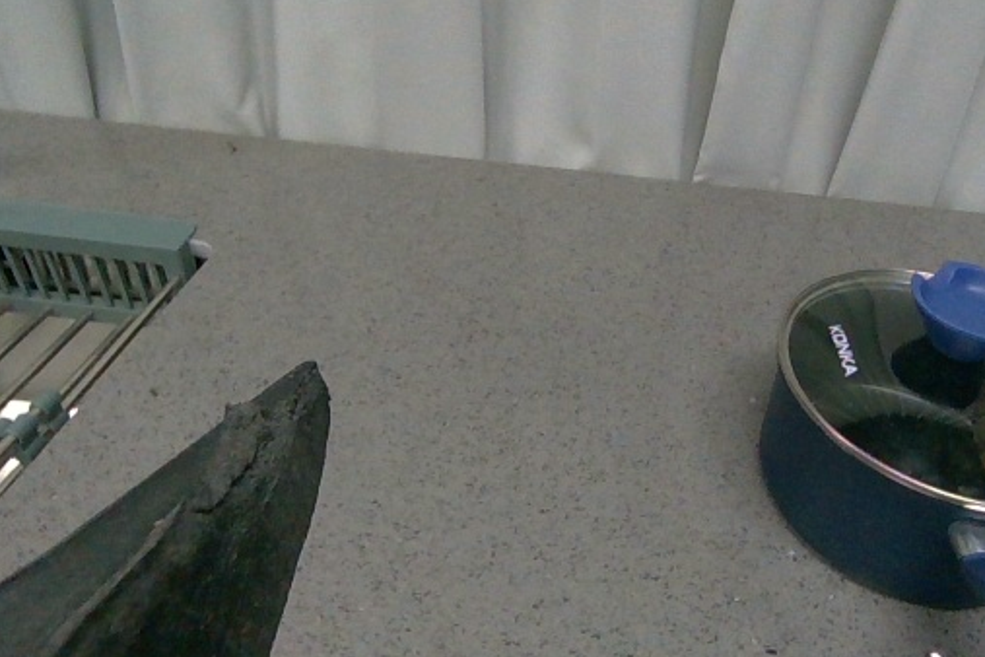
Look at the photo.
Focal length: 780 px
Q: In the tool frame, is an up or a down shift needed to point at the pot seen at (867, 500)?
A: down
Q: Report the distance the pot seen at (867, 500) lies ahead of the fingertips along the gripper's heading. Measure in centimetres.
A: 16.7 cm
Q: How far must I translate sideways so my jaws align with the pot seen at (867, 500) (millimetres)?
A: right by 123 mm
